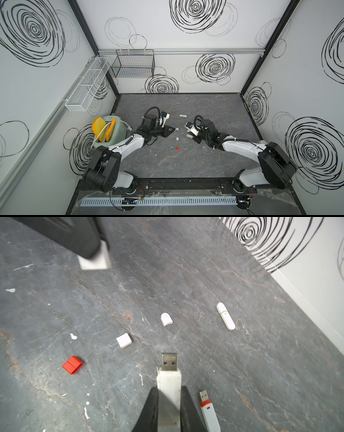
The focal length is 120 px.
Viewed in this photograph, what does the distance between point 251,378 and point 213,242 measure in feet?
1.155

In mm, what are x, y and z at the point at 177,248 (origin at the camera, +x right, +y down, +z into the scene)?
(23, -183, 312)

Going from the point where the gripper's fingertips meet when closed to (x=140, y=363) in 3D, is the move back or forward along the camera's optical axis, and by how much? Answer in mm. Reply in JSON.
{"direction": "forward", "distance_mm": 91}

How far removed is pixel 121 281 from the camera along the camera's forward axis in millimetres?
235

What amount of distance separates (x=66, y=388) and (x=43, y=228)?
16.5cm

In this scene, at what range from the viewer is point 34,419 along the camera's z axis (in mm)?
137

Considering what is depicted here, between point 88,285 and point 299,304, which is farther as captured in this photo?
point 299,304

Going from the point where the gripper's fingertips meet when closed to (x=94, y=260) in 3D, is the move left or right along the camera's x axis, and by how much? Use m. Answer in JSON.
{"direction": "left", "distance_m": 0.050}

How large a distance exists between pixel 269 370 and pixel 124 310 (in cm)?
29.7

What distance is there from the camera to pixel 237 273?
1.084ft

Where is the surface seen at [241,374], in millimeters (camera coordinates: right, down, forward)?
(133, 86, 219)

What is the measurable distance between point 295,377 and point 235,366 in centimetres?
14.0

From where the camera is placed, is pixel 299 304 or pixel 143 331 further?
pixel 299 304

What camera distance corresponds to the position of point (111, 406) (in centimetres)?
15.8

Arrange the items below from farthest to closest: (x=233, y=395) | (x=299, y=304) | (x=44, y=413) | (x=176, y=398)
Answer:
(x=299, y=304) → (x=233, y=395) → (x=44, y=413) → (x=176, y=398)

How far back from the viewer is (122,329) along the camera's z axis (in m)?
0.199

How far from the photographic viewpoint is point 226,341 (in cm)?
23.9

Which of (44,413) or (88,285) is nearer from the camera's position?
(44,413)

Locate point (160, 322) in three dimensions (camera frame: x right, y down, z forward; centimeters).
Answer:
(-1.4, -0.2, 22.0)

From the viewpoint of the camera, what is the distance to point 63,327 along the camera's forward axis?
180mm

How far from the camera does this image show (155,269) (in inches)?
10.47

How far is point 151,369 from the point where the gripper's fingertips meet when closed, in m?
0.096

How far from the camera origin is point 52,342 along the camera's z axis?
16.9 cm

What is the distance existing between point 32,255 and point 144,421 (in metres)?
0.315

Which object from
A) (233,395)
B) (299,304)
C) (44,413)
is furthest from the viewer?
(299,304)

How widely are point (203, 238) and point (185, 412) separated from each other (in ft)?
1.370

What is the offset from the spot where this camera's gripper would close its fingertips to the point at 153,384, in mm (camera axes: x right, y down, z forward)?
(-24, 33, 84)
